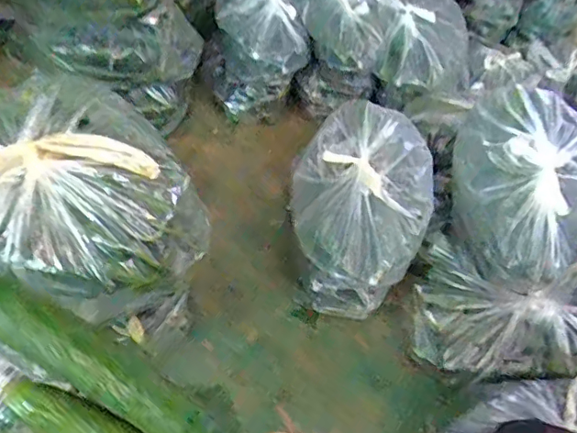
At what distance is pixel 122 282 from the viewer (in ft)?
1.74

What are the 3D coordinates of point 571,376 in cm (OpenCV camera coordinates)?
(43.6, 24.8, 82.8)

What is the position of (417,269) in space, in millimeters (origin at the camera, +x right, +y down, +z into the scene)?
(224, 91, 916)

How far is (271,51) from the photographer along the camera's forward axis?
1076 mm

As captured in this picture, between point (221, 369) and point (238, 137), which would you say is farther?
point (238, 137)

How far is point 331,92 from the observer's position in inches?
46.39

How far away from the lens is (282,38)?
1074mm

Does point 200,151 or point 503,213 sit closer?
point 503,213

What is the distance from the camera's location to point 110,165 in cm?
54.6

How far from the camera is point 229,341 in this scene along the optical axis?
0.85 metres

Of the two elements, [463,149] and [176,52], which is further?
[176,52]

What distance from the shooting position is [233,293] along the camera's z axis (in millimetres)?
895

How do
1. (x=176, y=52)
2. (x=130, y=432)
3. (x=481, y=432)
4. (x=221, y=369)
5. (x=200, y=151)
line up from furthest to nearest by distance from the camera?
1. (x=200, y=151)
2. (x=176, y=52)
3. (x=221, y=369)
4. (x=481, y=432)
5. (x=130, y=432)

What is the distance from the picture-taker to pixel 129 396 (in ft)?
1.16

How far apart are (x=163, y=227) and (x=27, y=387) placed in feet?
0.78

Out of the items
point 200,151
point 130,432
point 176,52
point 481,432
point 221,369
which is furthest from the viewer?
point 200,151

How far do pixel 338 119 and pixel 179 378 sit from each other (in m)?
0.49

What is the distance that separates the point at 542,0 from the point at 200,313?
1337mm

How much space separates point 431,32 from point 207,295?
77.9cm

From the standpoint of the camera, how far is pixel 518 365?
2.710 ft

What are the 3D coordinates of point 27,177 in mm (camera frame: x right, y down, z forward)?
(-261, -39, 512)

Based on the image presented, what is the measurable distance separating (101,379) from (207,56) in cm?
88.5

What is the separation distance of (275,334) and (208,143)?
484 millimetres
